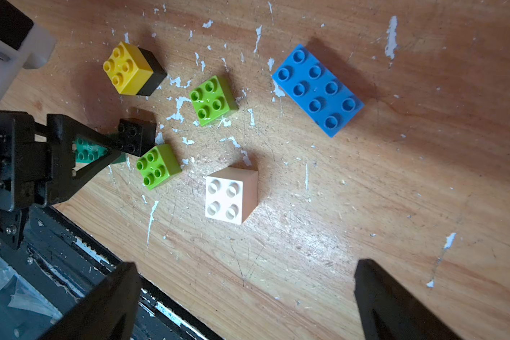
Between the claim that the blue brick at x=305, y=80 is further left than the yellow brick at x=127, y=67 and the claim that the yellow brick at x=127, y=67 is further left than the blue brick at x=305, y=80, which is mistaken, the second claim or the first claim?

The first claim.

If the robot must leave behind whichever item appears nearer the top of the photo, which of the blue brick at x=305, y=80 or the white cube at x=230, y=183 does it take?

The white cube.

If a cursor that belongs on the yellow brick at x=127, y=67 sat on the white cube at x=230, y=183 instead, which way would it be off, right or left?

Right.

